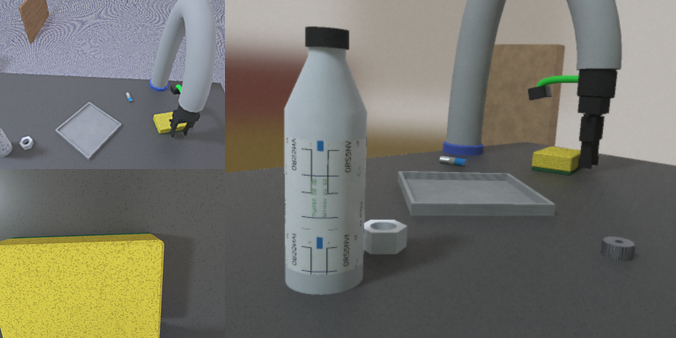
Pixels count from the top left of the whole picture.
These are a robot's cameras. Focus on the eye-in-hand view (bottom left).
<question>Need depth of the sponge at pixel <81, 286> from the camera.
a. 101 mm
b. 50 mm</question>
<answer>a</answer>
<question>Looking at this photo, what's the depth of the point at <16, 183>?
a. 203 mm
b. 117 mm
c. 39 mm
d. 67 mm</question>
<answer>b</answer>
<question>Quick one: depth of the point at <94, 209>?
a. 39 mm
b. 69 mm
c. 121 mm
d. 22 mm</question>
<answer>c</answer>
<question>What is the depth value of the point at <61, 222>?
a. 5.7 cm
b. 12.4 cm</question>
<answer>b</answer>
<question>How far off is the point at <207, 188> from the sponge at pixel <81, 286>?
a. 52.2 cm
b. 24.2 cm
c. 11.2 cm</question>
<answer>c</answer>
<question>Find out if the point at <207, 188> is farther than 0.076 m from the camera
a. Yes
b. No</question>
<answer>a</answer>
